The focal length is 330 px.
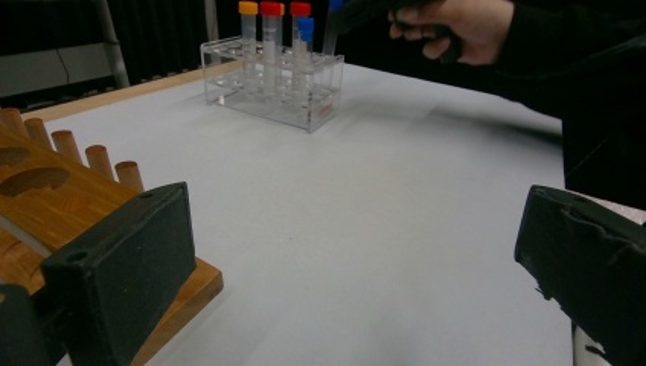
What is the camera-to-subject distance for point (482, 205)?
11.31 inches

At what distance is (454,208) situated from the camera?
0.280 meters

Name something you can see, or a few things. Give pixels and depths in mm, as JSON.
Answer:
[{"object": "wooden peg rack", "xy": [46, 189], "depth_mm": 127}]

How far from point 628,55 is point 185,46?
2.608m

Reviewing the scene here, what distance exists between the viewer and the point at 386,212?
270mm

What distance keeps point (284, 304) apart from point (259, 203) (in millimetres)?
97

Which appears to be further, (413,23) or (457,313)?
(413,23)

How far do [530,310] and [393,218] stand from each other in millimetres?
107

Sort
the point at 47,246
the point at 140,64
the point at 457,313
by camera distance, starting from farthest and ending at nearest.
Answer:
the point at 140,64, the point at 457,313, the point at 47,246

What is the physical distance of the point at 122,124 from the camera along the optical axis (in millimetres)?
367

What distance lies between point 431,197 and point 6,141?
28.3cm

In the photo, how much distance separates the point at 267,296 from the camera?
195mm

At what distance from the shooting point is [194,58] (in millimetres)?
2494

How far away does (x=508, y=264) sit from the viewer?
23.0 centimetres

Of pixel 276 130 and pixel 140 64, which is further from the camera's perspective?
pixel 140 64

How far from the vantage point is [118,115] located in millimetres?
386

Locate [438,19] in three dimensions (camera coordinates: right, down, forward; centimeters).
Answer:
(11.9, -17.0, 34.0)

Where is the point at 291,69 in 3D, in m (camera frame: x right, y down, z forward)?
(-0.034, -0.123, 0.355)
